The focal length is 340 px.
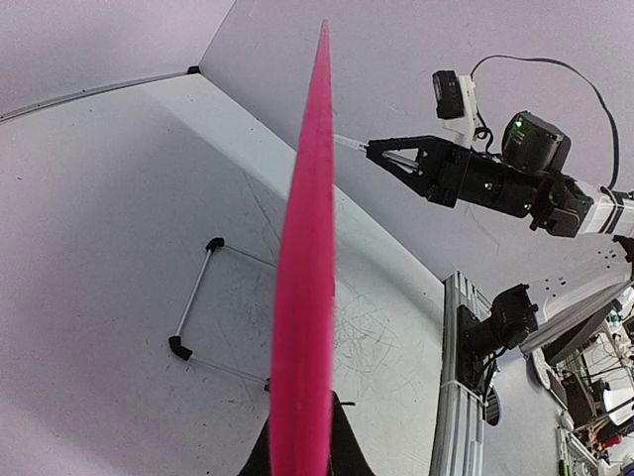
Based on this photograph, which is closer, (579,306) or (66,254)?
(66,254)

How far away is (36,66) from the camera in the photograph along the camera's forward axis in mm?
308

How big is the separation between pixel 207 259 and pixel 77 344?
0.177 meters

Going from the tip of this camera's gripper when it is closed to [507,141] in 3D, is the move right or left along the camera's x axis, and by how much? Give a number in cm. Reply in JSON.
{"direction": "right", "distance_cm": 21.7}

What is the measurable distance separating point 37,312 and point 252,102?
587 millimetres

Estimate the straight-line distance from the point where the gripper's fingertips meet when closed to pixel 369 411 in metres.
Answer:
0.324

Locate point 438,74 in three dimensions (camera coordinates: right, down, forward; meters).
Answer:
(0.140, -0.169, 0.318)

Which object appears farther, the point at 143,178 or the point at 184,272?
the point at 143,178

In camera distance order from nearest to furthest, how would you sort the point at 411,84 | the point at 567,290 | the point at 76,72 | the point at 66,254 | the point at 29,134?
the point at 66,254 < the point at 29,134 < the point at 76,72 < the point at 567,290 < the point at 411,84

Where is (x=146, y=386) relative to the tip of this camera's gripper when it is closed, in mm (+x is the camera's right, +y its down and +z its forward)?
(-139, 79, 150)

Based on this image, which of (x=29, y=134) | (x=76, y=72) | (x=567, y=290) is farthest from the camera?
(x=567, y=290)

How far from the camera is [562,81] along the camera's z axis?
1.496 ft

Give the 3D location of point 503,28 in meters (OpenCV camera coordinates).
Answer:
(0.348, -0.363, 0.456)

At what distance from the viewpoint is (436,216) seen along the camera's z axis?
670 mm

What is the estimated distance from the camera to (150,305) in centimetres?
29.4

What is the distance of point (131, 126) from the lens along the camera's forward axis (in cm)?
42.7

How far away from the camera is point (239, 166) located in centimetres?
52.0

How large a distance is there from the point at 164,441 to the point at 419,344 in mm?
410

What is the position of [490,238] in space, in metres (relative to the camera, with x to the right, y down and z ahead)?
(0.388, 0.014, 0.647)

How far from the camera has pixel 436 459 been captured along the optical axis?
36.1 cm

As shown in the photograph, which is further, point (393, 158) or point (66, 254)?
point (393, 158)

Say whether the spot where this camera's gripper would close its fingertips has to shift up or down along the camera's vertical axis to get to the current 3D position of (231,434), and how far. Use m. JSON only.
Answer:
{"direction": "down", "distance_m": 0.129}

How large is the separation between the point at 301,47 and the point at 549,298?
2.132 ft

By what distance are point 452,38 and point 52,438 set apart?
0.751 meters

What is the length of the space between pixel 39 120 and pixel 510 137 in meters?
0.572

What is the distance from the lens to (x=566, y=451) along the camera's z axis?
0.538 meters

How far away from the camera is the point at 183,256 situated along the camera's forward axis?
35.5cm
